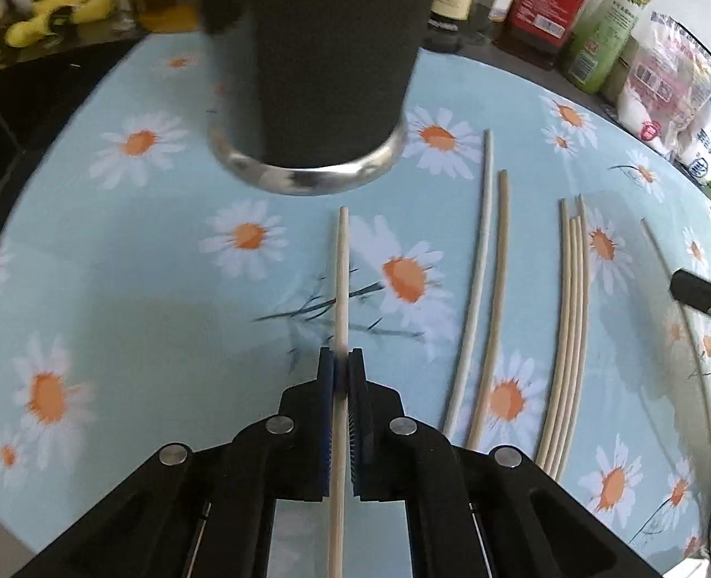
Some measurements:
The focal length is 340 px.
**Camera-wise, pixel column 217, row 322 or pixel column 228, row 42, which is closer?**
pixel column 228, row 42

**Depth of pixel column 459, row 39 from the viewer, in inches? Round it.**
9 inches

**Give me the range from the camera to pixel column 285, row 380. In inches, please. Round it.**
5 inches

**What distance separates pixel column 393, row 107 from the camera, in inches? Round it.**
6 inches

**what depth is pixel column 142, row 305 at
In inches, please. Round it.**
5 inches

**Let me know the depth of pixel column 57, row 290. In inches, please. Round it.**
5 inches

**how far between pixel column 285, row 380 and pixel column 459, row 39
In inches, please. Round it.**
11 inches

